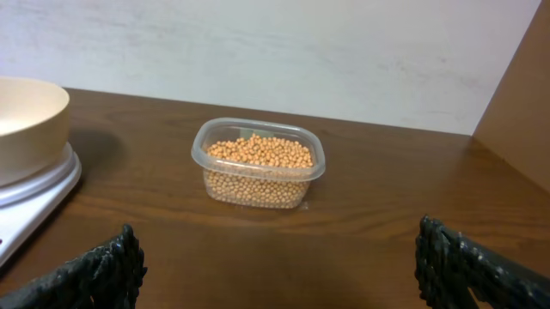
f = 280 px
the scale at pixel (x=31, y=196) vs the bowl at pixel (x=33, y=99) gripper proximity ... The scale.
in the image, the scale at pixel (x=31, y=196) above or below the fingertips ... Above.
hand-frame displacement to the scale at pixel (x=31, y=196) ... 9.7 inches to the left, 3.4 inches down, 6.4 inches forward.
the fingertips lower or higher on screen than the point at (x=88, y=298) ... Higher.
